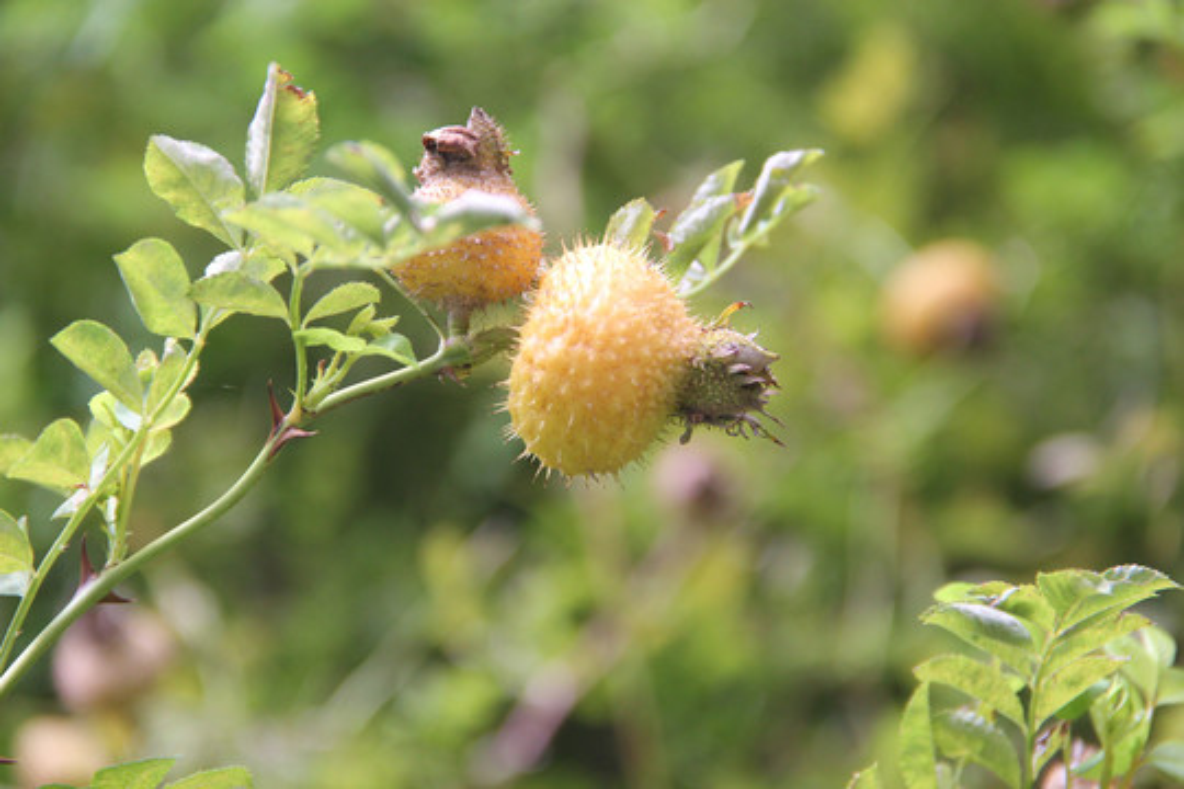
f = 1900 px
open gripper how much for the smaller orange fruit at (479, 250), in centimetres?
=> 2.3 cm
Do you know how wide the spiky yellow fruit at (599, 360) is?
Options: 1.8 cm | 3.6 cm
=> 3.6 cm
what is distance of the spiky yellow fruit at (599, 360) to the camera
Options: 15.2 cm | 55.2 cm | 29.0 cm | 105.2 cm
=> 29.0 cm
